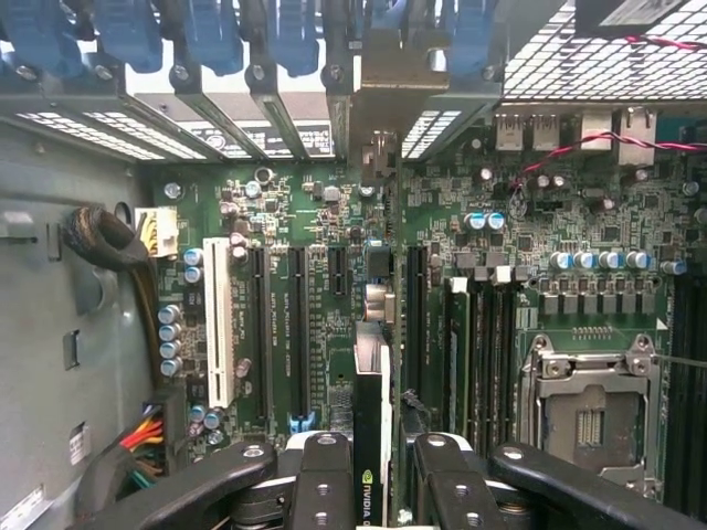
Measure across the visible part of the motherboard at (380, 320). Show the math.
Physical size ≈ 27.1 cm
Edges: (160, 333), (673, 305)
Size in the image = √((673 - 160)² + (333 - 305)²) = 514 px
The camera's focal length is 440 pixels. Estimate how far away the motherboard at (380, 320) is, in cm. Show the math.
Depth = focal length · physical size / size in the image = 440 · 27.1 / 514 = 23.2 cm
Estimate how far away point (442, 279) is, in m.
0.23
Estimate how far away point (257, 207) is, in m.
0.23
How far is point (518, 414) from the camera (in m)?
0.23
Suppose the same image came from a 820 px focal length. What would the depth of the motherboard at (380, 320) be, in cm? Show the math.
Depth = focal length · physical size / size in the image = 820 · 27.1 / 514 = 43.2 cm
